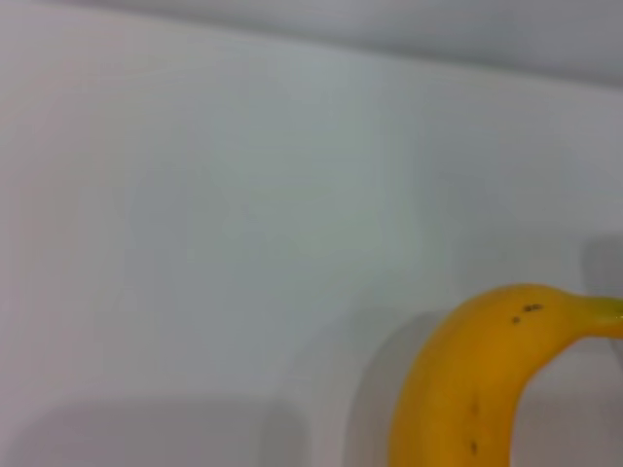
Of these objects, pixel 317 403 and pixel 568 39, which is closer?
pixel 317 403

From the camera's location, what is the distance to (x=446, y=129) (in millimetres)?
352

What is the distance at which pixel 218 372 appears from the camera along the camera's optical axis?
0.231m

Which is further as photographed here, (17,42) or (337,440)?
(17,42)

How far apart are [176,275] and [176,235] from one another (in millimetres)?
21

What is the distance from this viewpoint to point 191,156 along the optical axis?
29.3cm

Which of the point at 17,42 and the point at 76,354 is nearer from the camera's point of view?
the point at 76,354

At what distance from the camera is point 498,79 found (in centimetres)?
39.6

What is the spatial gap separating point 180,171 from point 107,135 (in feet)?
0.130

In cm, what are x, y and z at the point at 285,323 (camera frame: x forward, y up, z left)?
(25.0, -3.7, 0.8)

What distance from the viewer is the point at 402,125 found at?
0.345 m

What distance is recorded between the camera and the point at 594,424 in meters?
0.256

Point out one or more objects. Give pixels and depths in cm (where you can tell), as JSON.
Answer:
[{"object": "desk", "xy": [196, 244], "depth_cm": 26.3}, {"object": "banana", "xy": [487, 380]}]

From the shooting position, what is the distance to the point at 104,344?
0.745 ft

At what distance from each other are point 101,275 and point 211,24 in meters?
0.187

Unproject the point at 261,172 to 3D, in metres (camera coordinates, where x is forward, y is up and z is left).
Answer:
(0.298, 0.032, 0.022)

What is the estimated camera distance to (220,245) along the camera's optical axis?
0.873ft

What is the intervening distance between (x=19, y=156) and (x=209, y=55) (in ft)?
0.405
